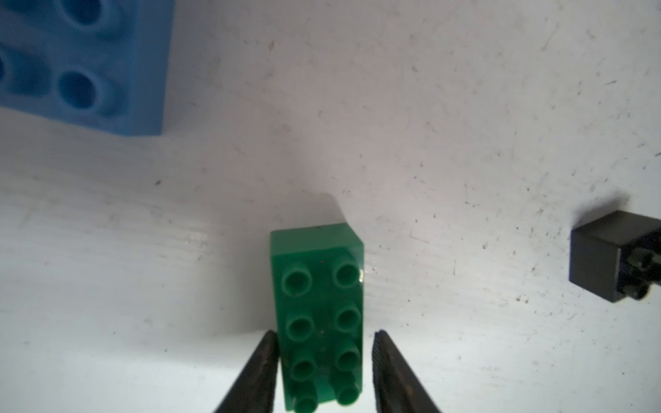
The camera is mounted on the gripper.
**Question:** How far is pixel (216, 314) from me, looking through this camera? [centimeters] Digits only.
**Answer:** 9.8

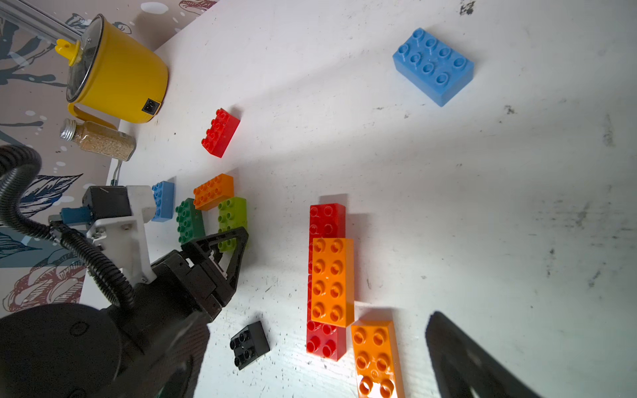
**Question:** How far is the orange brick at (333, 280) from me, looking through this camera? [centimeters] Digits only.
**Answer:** 18.4

